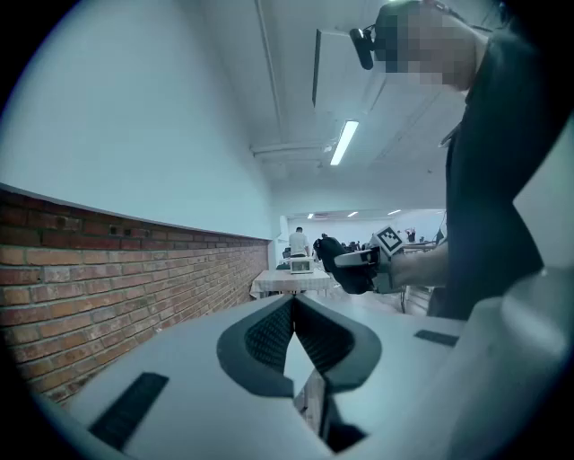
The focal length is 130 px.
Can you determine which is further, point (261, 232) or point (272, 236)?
point (272, 236)

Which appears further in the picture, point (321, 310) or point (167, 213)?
point (167, 213)

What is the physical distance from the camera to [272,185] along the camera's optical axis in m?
3.722

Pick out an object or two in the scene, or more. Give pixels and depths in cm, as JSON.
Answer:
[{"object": "case", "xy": [345, 266], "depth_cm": 27.6}]

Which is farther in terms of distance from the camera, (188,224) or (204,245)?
(204,245)

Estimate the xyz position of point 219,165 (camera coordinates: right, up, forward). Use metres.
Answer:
(-0.617, 0.566, 1.075)

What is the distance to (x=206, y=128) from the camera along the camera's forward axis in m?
0.830

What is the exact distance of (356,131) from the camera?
2.032 metres

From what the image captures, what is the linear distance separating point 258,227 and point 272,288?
1042 mm

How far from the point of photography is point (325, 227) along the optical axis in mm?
5604

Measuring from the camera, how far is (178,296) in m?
0.697

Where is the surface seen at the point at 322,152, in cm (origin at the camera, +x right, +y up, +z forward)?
(60.1, 135.6, 217.9)

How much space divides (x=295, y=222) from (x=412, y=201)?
176.40 inches

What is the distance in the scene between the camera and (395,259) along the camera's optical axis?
262 mm

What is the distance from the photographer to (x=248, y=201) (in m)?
1.861

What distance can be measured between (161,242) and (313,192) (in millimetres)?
3475

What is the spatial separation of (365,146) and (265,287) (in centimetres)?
338.1

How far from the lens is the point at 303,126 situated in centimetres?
196.2
